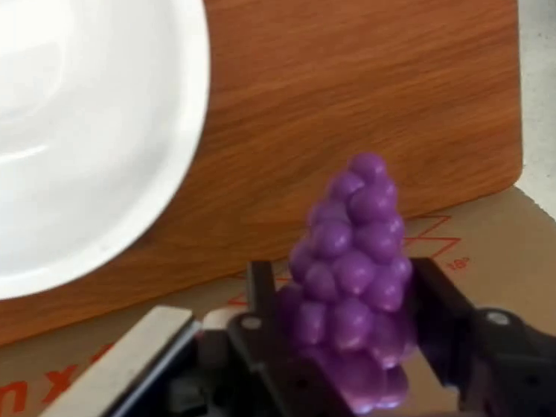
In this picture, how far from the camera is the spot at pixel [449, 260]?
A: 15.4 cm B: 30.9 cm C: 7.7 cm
B

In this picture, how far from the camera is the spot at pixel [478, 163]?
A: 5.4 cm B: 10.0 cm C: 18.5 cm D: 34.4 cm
D

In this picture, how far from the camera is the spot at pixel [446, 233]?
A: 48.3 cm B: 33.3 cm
B

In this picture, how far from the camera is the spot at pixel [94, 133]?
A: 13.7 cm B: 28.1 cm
B

